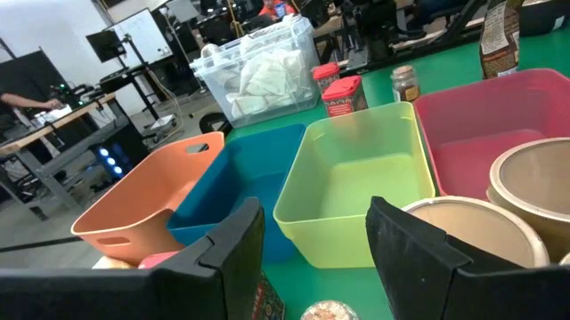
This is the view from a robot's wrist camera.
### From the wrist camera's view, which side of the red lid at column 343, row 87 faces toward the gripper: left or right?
left

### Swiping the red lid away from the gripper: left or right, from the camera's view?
right

